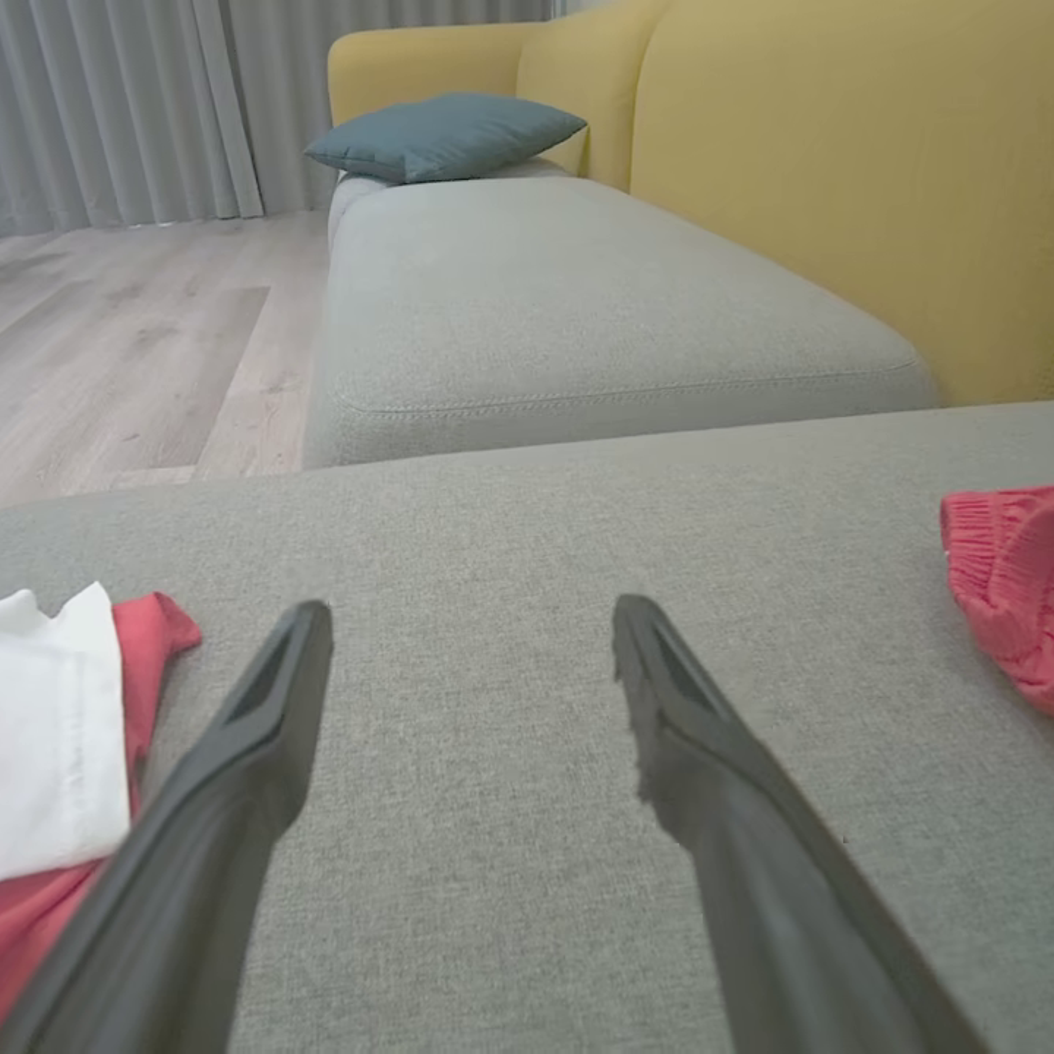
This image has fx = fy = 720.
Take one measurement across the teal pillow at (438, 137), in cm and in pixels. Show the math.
Real span ≈ 65.0 cm
Opposite edges: (306, 154), (582, 120)
Span in pixels = √((582 - 306)² + (154 - 120)²) = 278 px
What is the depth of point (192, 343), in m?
1.810
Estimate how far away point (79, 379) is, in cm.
162.2
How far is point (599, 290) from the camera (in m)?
0.694
